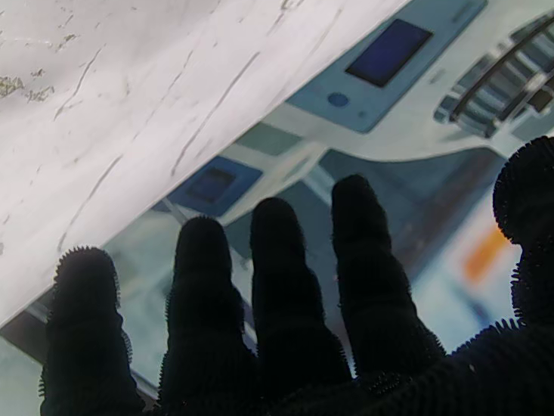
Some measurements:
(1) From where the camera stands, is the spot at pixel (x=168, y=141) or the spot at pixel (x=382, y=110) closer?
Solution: spot at pixel (x=168, y=141)
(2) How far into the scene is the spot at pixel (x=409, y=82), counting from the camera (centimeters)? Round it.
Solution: 56
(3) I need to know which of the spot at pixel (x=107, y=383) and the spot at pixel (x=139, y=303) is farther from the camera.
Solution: spot at pixel (x=139, y=303)
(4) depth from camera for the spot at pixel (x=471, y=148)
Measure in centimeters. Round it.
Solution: 53
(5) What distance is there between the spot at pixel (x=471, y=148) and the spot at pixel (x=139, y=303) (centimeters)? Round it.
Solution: 46
